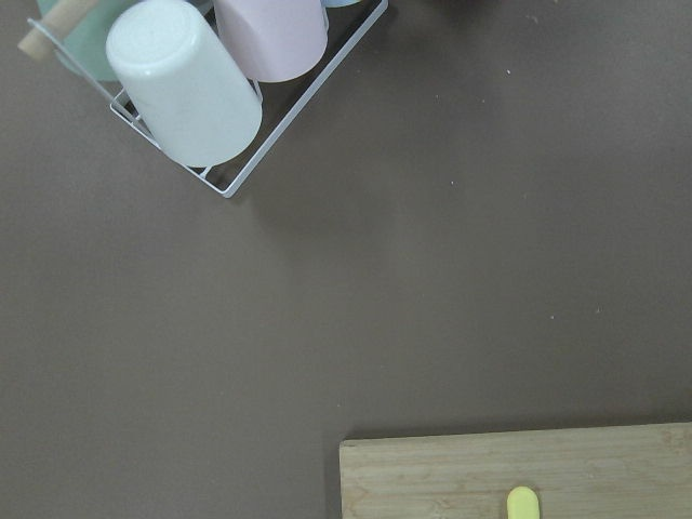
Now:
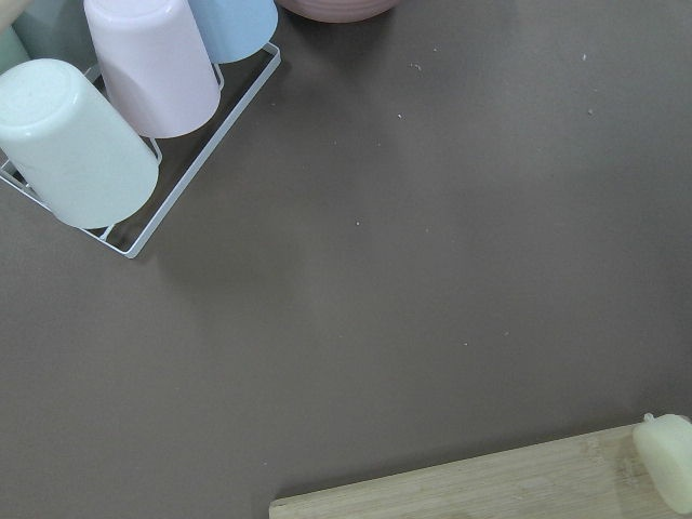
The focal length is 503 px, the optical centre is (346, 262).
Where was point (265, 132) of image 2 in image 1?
[366, 80]
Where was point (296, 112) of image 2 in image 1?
[399, 62]
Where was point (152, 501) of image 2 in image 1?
[232, 426]
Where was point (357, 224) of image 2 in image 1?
[451, 182]
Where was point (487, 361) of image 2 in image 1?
[572, 336]
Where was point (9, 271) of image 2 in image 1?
[116, 200]
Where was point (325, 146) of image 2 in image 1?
[426, 99]
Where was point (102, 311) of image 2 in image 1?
[198, 246]
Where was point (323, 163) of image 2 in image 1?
[422, 117]
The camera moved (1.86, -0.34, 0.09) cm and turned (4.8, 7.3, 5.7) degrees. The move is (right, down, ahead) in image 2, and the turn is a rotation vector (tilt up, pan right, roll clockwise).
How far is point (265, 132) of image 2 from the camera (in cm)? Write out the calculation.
In image 1: (366, 80)
Lens distortion: small
With the camera's turn undone = (366, 80) rotated by (-4.8, -7.3, -5.7) degrees = (286, 128)
Shift in x = 286 − 265 = 21 px
Pixels from centre = 286 − 346 = -60 px
Depth = (focal length × move right − pixels from centre × move ahead) ÷ shift = (503 × 1.86 − (-60) × 0.09) ÷ 21 = (935.58 − (-5.4)) ÷ 21 = 940.98 ÷ 21 = 44.8 cm
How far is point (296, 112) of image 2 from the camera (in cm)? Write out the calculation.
In image 1: (399, 62)
Lens distortion: small
With the camera's turn undone = (399, 62) rotated by (-4.8, -7.3, -5.7) degrees = (317, 109)
Shift in x = 317 − 296 = 21 px
Pixels from centre = 317 − 346 = -29 px
Depth = (focal length × move right − pixels from centre × move ahead) ÷ shift = (503 × 1.86 − (-29) × 0.09) ÷ 21 = (935.58 − (-2.61)) ÷ 21 = 938.19 ÷ 21 = 44.7 cm
